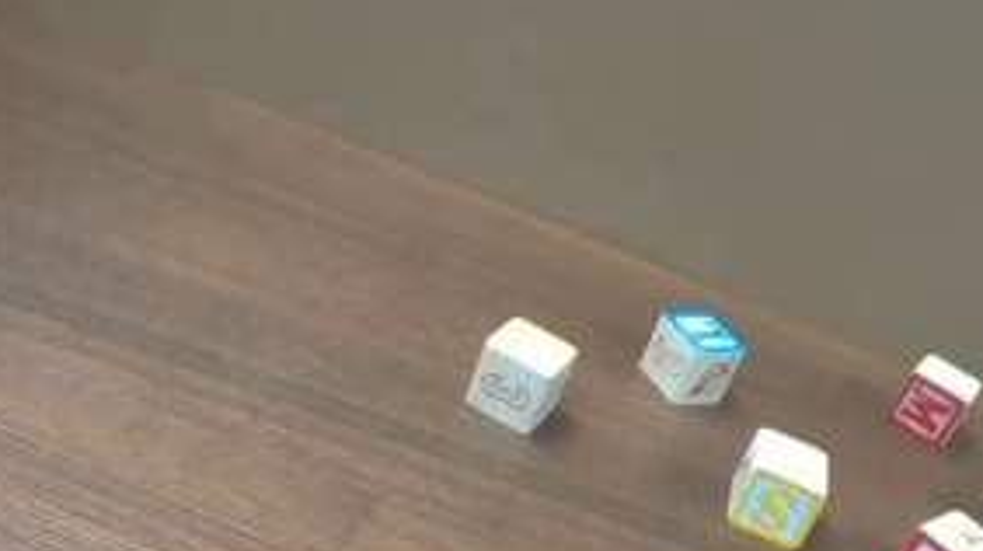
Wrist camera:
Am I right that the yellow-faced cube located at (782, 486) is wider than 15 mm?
Yes.
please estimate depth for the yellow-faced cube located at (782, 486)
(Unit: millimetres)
Somewhere near 431 mm.
